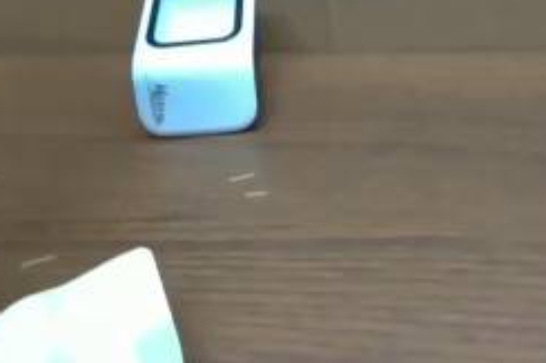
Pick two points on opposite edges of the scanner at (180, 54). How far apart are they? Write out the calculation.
Actual size ≈ 9.2 cm
Endpoints: (131, 56), (256, 51)
Size in pixels = √((256 − 131)² + (56 − 51)²) = 125 px
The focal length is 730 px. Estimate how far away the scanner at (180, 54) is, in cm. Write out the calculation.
Depth = focal length × actual size / size in pixels = 730 × 9.2 / 125 = 53.7 cm
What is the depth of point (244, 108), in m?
0.524
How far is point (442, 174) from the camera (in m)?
0.451
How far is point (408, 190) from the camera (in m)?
0.441
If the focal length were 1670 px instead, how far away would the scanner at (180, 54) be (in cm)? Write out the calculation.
Depth = focal length × actual size / size in pixels = 1670 × 9.2 / 125 = 122.9 cm
